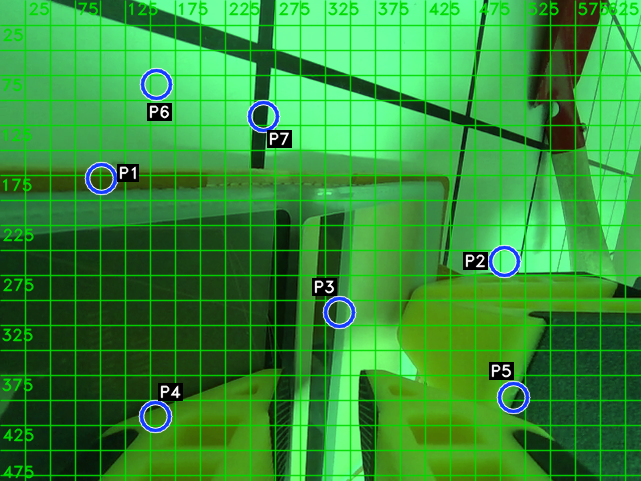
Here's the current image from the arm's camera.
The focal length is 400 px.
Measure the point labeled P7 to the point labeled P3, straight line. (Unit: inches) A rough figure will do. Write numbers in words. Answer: two inches
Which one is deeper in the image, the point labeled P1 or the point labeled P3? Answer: the point labeled P3
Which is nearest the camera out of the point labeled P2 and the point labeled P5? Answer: the point labeled P5
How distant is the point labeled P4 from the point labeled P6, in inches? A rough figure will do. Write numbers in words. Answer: two inches
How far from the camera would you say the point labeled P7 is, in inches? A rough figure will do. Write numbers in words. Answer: three inches
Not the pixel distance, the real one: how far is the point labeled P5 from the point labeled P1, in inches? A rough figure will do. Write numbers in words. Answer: four inches
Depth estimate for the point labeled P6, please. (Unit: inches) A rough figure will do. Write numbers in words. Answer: three inches
